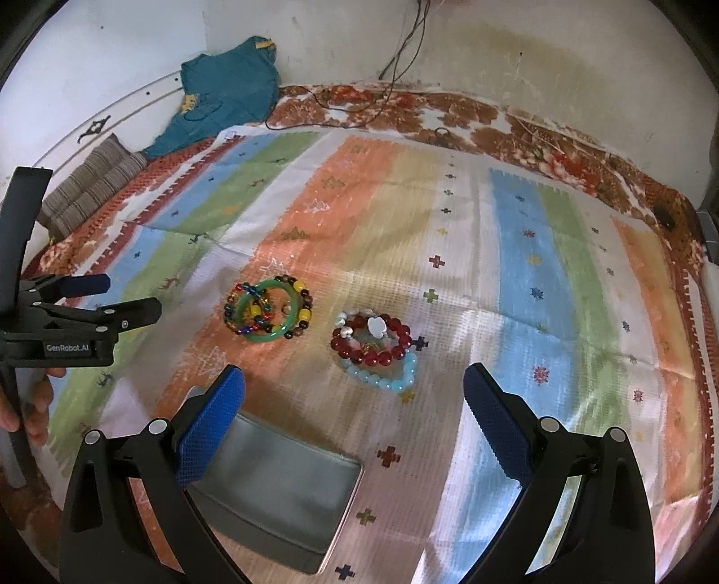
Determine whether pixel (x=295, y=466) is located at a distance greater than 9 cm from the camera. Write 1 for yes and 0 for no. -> 1
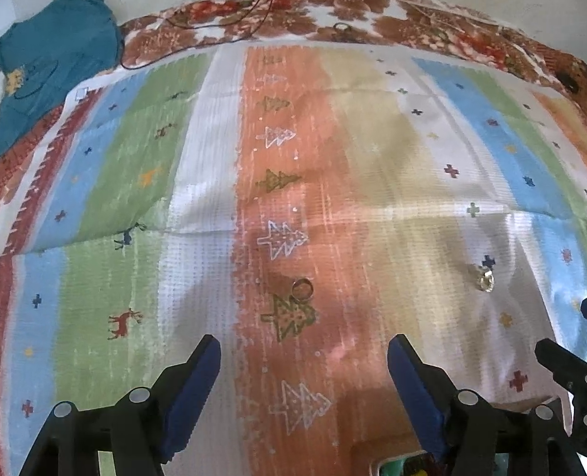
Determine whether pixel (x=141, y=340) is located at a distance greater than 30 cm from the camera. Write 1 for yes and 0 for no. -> 0
